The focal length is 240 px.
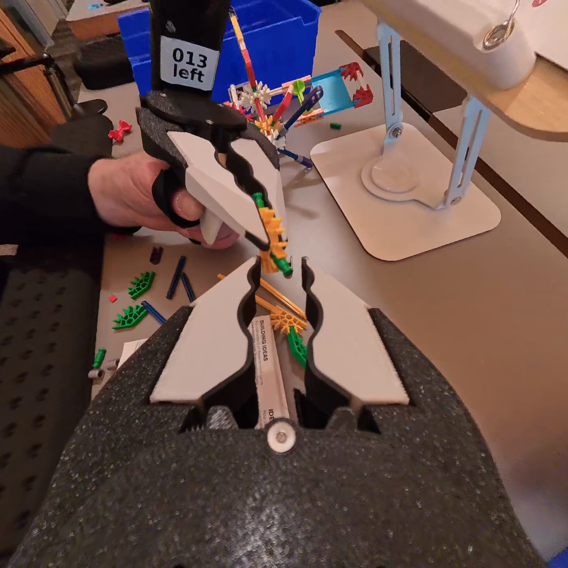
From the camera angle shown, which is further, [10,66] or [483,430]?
[10,66]

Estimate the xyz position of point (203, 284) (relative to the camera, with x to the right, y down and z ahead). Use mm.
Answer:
(-92, 1, 272)

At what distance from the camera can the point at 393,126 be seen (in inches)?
12.78

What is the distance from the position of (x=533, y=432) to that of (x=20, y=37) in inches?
44.84

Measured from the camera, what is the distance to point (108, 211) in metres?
0.250

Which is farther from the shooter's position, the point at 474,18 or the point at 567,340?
the point at 567,340

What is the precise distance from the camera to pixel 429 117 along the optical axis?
15.03 inches

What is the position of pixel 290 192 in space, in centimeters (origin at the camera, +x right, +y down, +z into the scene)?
(0.9, -12.5, 32.7)

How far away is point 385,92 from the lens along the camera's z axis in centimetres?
28.7

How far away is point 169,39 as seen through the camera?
0.516 ft

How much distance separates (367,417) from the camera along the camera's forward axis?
0.207ft

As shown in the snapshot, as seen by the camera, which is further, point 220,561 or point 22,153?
point 22,153

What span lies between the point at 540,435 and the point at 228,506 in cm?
26.4

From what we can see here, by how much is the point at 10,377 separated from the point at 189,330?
26.9cm

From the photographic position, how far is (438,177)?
31.0cm

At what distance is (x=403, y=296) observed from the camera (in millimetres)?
246

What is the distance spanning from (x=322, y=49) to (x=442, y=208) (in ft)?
1.563

